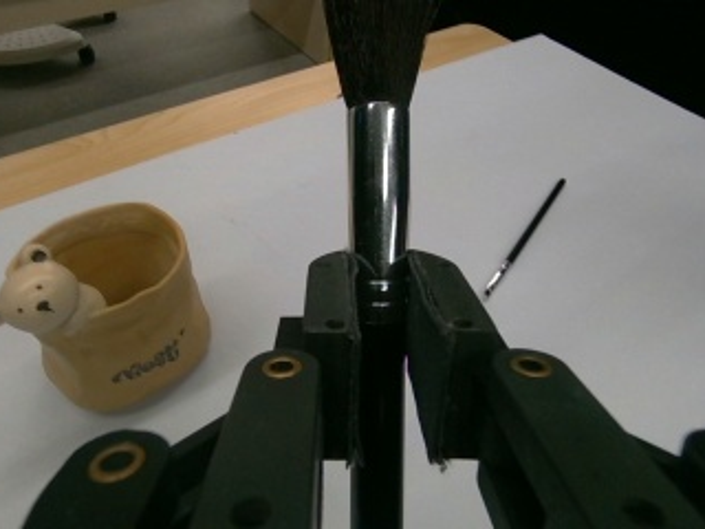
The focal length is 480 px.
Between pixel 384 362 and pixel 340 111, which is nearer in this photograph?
pixel 384 362

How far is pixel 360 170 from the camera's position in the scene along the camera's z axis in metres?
0.087

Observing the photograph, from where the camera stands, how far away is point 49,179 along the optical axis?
1.256 ft

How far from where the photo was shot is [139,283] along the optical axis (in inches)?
10.29

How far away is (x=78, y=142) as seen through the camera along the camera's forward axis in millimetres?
417

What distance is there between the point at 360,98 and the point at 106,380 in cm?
19.6

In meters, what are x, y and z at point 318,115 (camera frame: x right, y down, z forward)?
(-0.031, -0.134, 0.431)

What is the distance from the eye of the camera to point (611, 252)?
1.132 feet

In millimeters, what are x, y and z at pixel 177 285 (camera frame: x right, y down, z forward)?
(-80, 10, 215)

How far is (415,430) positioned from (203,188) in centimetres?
23.2

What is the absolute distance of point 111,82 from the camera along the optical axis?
1555 mm

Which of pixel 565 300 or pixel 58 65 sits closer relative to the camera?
pixel 565 300

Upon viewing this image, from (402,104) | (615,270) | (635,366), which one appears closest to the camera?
(402,104)

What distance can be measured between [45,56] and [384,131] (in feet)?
6.047

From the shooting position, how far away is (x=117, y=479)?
53mm

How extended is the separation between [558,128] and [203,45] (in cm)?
166.4

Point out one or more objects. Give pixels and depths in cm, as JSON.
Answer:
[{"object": "big brush", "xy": [375, 144], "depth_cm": 8.6}, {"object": "bear cup", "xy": [115, 309], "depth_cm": 19.6}]

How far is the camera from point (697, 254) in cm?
34.9
